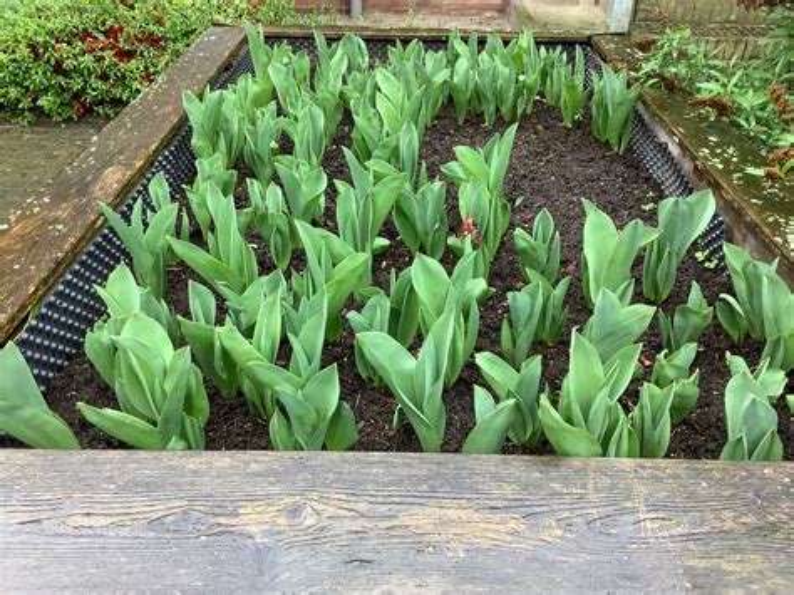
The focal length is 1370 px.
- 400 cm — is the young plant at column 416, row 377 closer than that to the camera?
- yes
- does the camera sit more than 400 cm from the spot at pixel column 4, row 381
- no
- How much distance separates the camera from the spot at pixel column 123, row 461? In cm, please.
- about 171.9 cm
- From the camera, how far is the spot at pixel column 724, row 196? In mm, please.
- about 2351 mm
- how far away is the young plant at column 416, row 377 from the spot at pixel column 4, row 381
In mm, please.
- about 538 mm
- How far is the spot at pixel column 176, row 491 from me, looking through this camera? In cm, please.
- about 168.4 cm
